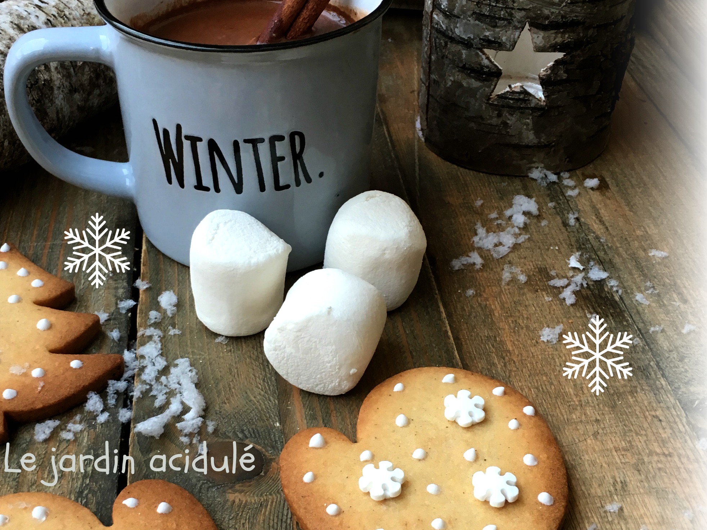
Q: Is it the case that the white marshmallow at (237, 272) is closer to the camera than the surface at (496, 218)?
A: yes
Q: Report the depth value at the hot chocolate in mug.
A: 35.2 cm
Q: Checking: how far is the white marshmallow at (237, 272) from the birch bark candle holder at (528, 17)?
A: 12.9 cm
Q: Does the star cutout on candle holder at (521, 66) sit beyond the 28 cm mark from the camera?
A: yes
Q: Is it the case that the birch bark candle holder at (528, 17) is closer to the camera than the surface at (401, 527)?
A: no
